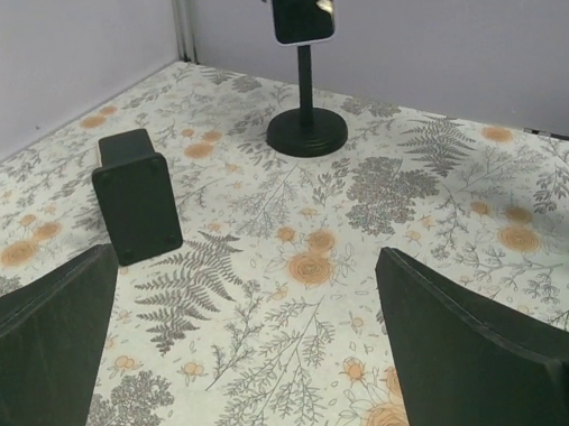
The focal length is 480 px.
Along where the gripper points, the separation between its tips and the black holder at (132,178) is 22.0 cm.
Relative to the jaws, the side-to-side position of the black holder at (132,178) is 11.3 cm left.
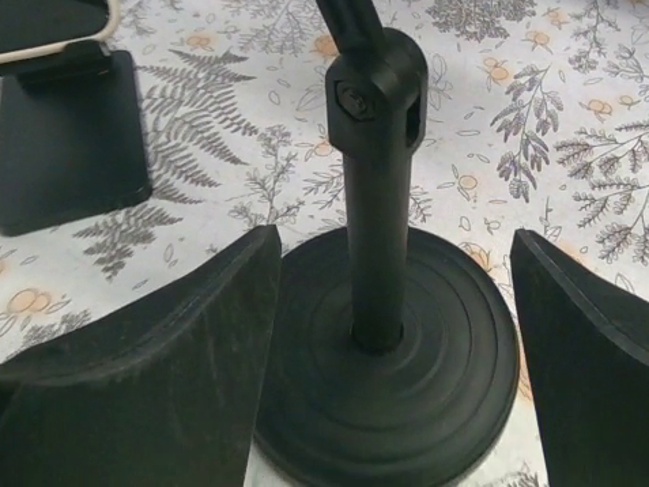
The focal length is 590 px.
Along where the gripper points, the separation between its tips and the black phone stand at (74,177) is 9.4 cm.
Relative to the jaws, the side-to-side position of the black phone stand at (74,177) is 15.9 cm left.
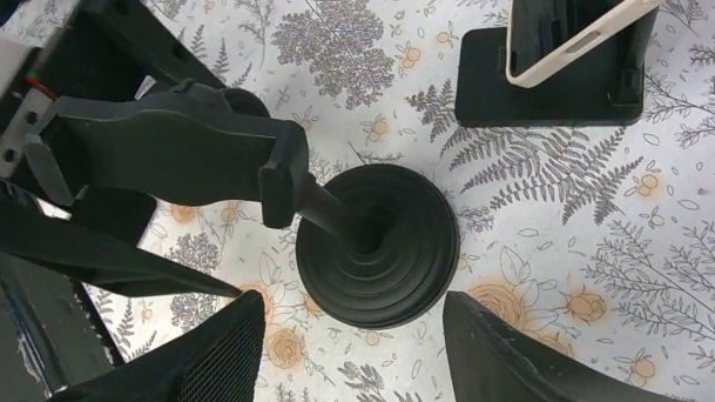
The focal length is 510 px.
Along where the gripper points, the separation between its tips and the black phone stand at (588,94) is 19.2 cm.
Relative to the jaws, the side-to-side position of the black phone stand at (588,94) is 14.6 cm right.
